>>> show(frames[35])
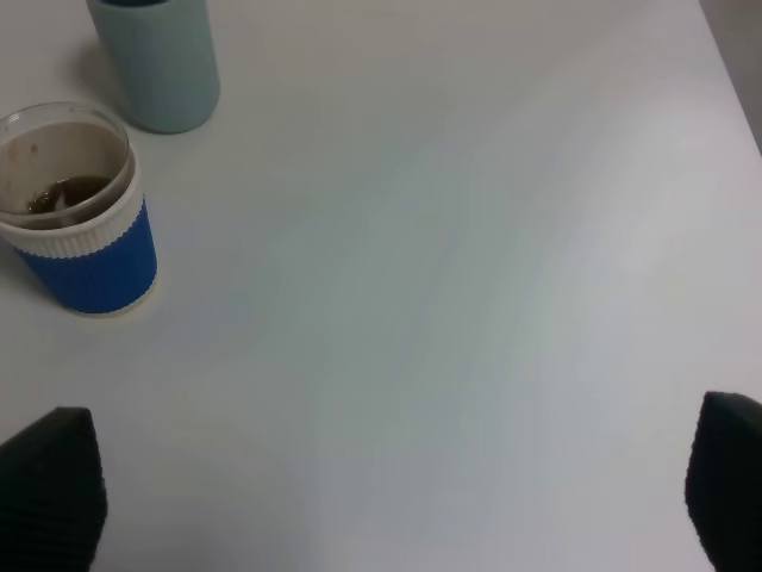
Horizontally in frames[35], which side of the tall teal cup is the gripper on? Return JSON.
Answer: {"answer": "right"}
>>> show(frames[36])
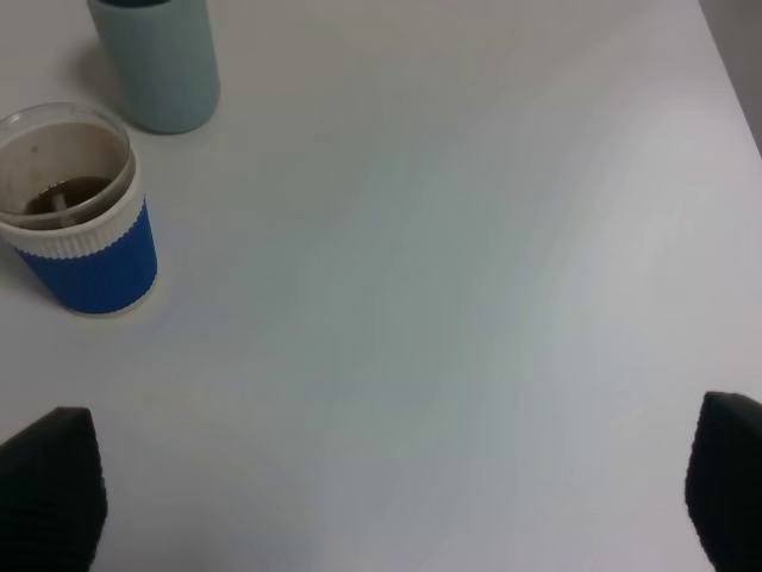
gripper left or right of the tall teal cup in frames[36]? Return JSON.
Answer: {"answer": "right"}
